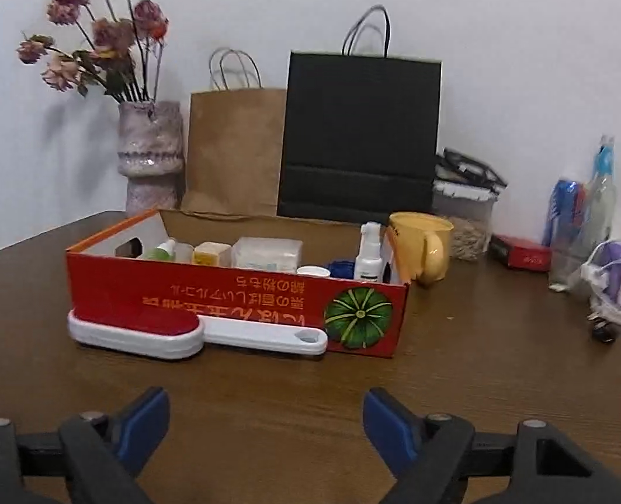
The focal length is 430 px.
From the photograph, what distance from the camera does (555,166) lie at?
73.4 centimetres

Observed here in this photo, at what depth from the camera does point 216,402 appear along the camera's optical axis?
0.300 metres

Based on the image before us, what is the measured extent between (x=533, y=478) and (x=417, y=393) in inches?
11.18

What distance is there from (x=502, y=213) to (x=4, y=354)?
816 millimetres

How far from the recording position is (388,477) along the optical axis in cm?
23.9

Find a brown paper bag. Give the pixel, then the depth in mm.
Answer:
(235, 151), 788 mm

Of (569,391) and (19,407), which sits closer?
(19,407)

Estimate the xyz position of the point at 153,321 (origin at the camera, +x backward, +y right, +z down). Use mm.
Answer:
(-353, -134, 59)

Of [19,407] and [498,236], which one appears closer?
[19,407]

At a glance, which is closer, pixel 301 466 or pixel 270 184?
pixel 301 466

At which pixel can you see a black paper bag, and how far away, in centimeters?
(361, 134), 69.3 centimeters

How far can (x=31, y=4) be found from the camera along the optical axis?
84.9cm

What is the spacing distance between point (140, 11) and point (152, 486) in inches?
28.13

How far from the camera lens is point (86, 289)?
39.2 centimetres

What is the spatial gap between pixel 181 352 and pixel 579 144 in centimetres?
78.7

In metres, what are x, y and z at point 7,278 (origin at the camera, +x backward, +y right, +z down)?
(-0.489, -0.409, 0.028)

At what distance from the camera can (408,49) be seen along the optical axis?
74.0 centimetres

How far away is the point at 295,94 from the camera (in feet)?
2.307

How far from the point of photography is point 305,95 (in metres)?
0.700
